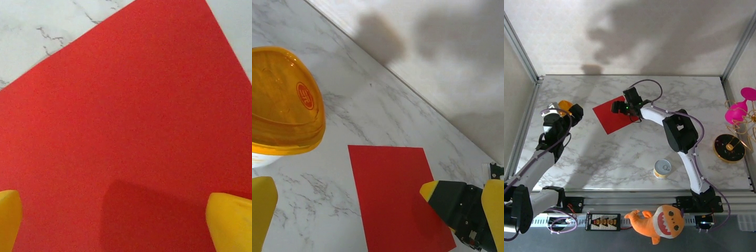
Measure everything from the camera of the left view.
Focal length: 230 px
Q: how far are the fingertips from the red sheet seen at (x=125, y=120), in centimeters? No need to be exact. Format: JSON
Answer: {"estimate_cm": 4}
